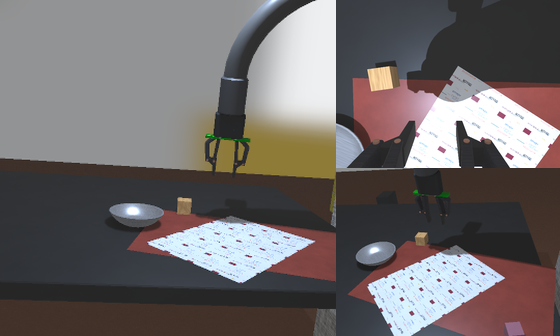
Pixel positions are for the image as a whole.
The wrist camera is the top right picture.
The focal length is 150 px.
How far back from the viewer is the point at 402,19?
240mm

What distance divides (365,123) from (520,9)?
0.317 m

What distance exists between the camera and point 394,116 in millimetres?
253

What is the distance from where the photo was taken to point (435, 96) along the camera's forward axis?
25.0 centimetres

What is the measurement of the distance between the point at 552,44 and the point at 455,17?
0.165 meters

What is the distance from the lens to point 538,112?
9.91 inches

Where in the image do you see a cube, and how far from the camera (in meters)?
[383,78], 0.215 meters

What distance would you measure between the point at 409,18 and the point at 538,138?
0.296 meters

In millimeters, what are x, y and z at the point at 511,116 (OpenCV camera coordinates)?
(108, 54, 252)

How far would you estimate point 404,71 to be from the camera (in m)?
0.247

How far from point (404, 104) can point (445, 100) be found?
0.229ft

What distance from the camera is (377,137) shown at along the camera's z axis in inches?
10.09

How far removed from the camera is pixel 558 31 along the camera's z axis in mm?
241

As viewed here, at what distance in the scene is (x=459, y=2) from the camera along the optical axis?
0.237 metres

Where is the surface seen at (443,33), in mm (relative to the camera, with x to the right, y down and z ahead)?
(-7, -82, 241)
